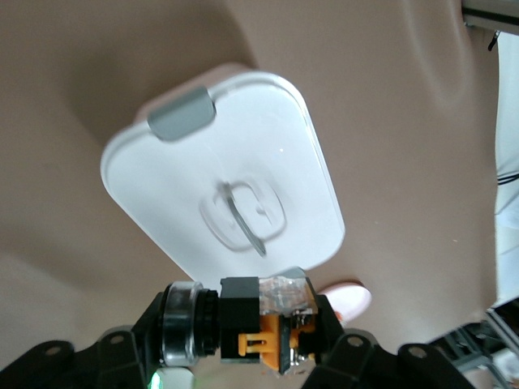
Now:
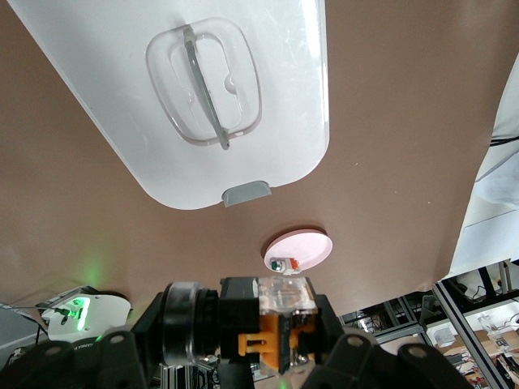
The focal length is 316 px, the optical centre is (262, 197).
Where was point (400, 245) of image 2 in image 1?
[437, 282]
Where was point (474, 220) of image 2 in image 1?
[509, 247]
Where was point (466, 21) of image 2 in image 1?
[442, 101]
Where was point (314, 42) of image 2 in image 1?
[317, 171]
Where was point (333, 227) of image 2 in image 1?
[368, 277]
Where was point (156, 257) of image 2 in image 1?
hidden
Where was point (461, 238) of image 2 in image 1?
[499, 266]
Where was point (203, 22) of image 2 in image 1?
[237, 177]
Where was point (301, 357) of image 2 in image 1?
moved
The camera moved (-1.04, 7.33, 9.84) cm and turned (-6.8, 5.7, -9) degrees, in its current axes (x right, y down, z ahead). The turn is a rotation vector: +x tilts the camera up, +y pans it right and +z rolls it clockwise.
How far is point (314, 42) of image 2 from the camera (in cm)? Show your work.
Same point in image 1: (317, 171)
Lens distortion: small
Without the rotation = (317, 171) rotated by (6.8, -5.7, 9) degrees = (292, 140)
Shift in y = 140 − 42 = 98 px
Pixels from centre = 140 − 197 = -57 px
Depth = (focal length × move down − pixels from centre × move ahead) / shift = (316 × 7.33 − (-57) × 9.84) / 98 = (2316.28 − (-560.88)) / 98 = 2877.16 / 98 = 29.4 cm
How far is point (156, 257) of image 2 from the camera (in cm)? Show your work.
Same point in image 1: hidden, so can't triangulate
Depth ≈ 74.2 cm
